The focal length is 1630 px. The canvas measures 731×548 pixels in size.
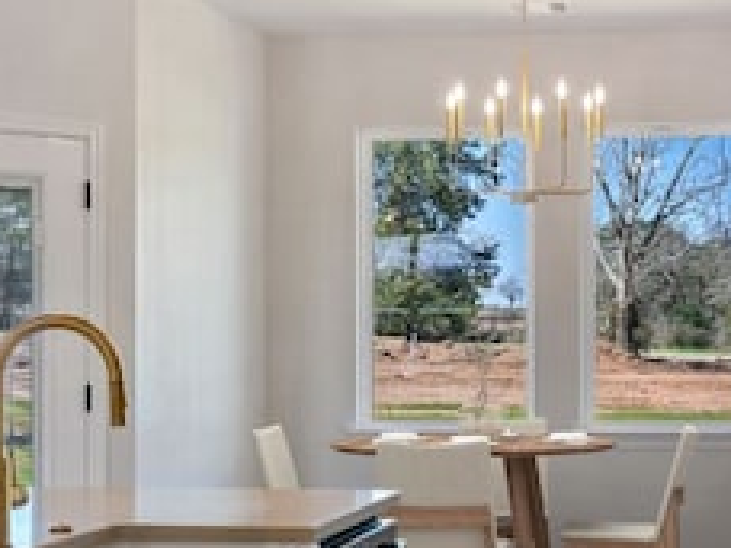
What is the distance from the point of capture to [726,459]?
23.9 feet

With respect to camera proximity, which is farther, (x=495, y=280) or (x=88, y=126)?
(x=495, y=280)

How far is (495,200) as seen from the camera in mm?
7679

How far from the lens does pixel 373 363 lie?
777 cm

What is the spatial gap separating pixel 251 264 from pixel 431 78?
1200 mm

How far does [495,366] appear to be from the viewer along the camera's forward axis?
25.0 feet

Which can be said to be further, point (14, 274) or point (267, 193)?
point (267, 193)

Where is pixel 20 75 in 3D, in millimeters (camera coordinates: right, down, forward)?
(-1223, -710, 6076)

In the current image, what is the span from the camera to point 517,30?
748 centimetres

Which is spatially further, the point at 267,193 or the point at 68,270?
the point at 267,193

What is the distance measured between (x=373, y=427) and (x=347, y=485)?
0.31 metres

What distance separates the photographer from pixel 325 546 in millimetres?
3274

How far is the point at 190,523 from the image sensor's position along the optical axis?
10.9 ft

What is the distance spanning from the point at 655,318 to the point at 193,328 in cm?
212

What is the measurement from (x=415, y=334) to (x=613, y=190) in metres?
1.16

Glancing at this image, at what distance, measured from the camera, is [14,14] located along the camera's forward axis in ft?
19.9

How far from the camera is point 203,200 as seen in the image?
7.04m

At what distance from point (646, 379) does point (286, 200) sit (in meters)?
1.90

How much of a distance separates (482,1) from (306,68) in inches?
50.7

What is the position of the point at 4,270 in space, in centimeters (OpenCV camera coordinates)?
(-128, -1, 605)

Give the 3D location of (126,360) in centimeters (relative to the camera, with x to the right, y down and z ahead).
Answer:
(-89, 33, 627)
